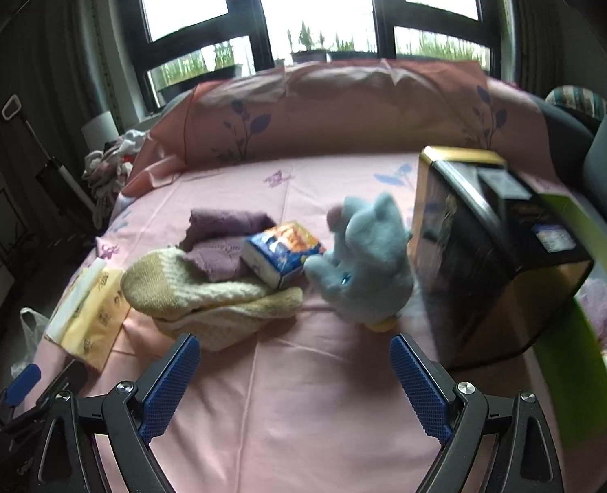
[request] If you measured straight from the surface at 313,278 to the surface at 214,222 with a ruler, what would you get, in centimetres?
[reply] 10.9 cm
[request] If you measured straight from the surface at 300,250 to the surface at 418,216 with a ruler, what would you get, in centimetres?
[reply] 11.6 cm
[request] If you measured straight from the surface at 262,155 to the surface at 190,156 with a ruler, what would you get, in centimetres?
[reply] 19.6 cm
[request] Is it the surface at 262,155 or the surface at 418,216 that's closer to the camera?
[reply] The surface at 418,216
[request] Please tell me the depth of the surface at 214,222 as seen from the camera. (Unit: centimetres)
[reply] 22.6 cm
